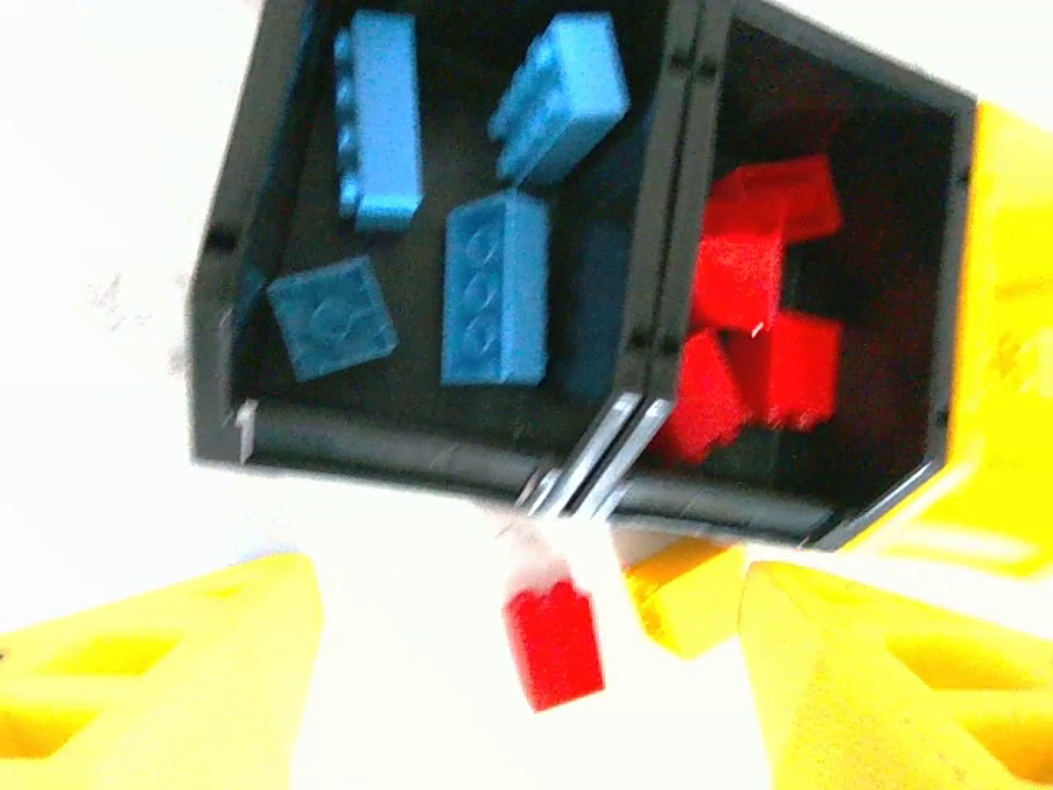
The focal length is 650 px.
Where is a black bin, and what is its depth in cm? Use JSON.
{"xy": [790, 297], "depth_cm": 29.7}
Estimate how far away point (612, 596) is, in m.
0.264
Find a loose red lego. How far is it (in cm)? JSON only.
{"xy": [555, 645], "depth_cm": 23.9}
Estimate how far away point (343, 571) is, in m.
0.232
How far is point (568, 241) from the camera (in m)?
0.240
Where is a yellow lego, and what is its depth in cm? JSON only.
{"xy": [688, 596], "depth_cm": 24.0}
